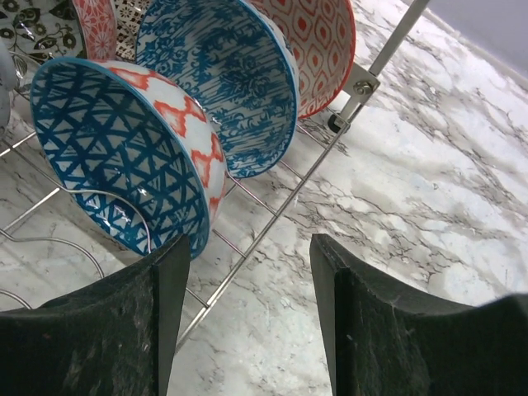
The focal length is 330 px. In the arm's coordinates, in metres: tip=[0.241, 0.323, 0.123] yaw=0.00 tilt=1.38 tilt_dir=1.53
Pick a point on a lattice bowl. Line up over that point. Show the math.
Lattice bowl: at (108, 141)
Going straight down, the gripper lands at: (222, 290)
Gap right in the image ≈ -0.082 m
Gap up in the image ≈ 0.072 m
Image right, in the arm's axes = (cos(yaw), sin(yaw)) = (cos(0.00), sin(0.00)) = (1.000, 0.000)
Image up, in the arm's axes = (-sin(yaw), cos(yaw)) = (0.000, 1.000)
Move = gap right × image right + gap up × image up = -0.082 × (1.000, 0.000) + 0.072 × (0.000, 1.000) = (-0.082, 0.072) m
Target = tip + move = (0.241, 0.323) + (-0.082, 0.072) = (0.159, 0.395) m
Distance to move = √((-0.082)² + 0.072²) = 0.109 m
Lined up to begin with (within 0.02 m)? 0.109 ≥ 0.02, so no
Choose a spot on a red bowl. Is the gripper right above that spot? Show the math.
Red bowl: at (318, 42)
Going straight down, the gripper lands at: (222, 290)
Gap right in the image ≈ 0.059 m
Gap up in the image ≈ 0.183 m
Image right, in the arm's axes = (cos(yaw), sin(yaw)) = (cos(0.00), sin(0.00)) = (1.000, 0.000)
Image up, in the arm's axes = (-sin(yaw), cos(yaw)) = (0.000, 1.000)
Move = gap right × image right + gap up × image up = 0.059 × (1.000, 0.000) + 0.183 × (0.000, 1.000) = (0.059, 0.183) m
Target = tip + move = (0.241, 0.323) + (0.059, 0.183) = (0.300, 0.506) m
Distance to move = √(0.059² + 0.183²) = 0.192 m
Lined up (within 0.02 m)? 0.192 ≥ 0.02, so no
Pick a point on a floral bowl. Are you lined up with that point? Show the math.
Floral bowl: at (223, 82)
Going straight down, the gripper lands at: (222, 290)
Gap right in the image ≈ -0.014 m
Gap up in the image ≈ 0.139 m
Image right, in the arm's axes = (cos(yaw), sin(yaw)) = (cos(0.00), sin(0.00)) = (1.000, 0.000)
Image up, in the arm's axes = (-sin(yaw), cos(yaw)) = (0.000, 1.000)
Move = gap right × image right + gap up × image up = -0.014 × (1.000, 0.000) + 0.139 × (0.000, 1.000) = (-0.014, 0.139) m
Target = tip + move = (0.241, 0.323) + (-0.014, 0.139) = (0.227, 0.462) m
Distance to move = √((-0.014)² + 0.139²) = 0.140 m
Lined up (within 0.02 m)? 0.140 ≥ 0.02, so no
